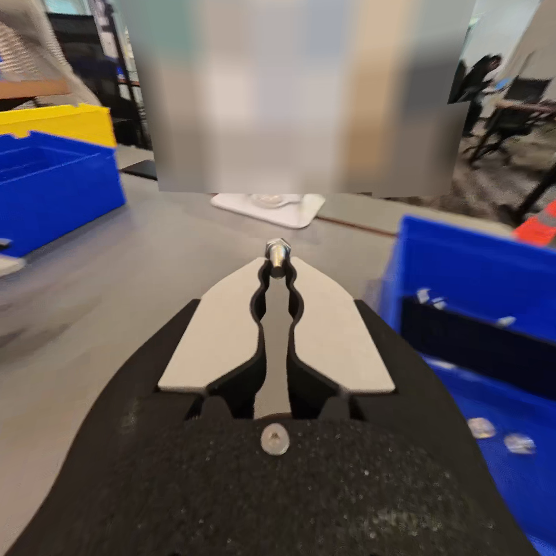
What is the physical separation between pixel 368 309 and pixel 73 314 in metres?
0.346

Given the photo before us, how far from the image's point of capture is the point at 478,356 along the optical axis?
0.240 meters

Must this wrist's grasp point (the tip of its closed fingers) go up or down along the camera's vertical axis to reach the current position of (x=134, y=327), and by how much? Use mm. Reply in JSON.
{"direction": "down", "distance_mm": 68}

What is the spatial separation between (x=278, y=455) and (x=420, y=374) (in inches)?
1.80

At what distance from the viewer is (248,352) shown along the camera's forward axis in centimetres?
7.2

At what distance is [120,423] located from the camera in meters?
0.055

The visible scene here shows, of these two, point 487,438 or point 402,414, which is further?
point 487,438

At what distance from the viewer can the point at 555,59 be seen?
4.346 metres

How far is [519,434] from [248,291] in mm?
306

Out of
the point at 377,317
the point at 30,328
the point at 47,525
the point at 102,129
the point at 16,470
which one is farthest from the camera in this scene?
the point at 102,129

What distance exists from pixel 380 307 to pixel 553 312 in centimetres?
19.9

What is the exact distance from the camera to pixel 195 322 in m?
0.084

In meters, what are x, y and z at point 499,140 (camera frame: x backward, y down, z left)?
(-3.588, -2.118, -3.400)

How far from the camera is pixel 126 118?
132.7 cm

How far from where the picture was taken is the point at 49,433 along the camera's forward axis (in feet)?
0.650

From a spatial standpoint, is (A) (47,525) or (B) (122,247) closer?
(A) (47,525)

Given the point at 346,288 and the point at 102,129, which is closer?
the point at 346,288

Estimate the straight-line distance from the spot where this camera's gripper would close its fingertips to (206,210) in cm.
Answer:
40.3

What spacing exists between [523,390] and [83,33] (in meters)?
2.041

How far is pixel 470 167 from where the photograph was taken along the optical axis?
338.4 cm

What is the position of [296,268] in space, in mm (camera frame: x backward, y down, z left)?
(-115, -5, -9)

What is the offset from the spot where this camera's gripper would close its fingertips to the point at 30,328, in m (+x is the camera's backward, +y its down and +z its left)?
(-0.123, 0.067, 0.283)

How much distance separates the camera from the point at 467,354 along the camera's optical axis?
0.244m

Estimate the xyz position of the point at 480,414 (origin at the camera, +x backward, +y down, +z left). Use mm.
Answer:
(-231, 135, -201)

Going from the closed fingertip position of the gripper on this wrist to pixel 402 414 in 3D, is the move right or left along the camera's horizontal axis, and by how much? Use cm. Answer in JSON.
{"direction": "right", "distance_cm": 3.1}

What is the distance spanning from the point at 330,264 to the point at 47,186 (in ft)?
1.456

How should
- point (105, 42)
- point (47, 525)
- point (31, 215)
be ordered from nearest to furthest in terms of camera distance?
1. point (47, 525)
2. point (31, 215)
3. point (105, 42)
